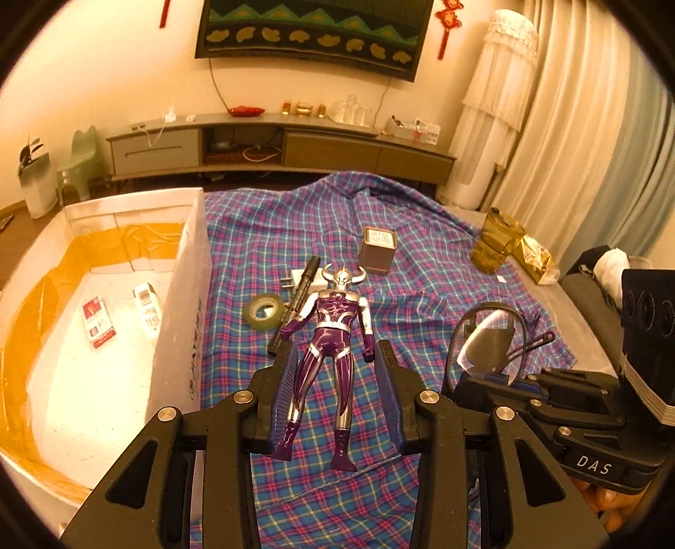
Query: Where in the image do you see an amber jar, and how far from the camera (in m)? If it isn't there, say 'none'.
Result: 493,247, 0.42m
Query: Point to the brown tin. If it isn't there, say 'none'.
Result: 376,250
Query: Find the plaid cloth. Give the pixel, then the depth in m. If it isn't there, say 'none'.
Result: 421,296, 0.32m
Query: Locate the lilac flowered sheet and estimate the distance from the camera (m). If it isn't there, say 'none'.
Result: none
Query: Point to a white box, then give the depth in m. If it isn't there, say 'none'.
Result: 185,304, 0.18m
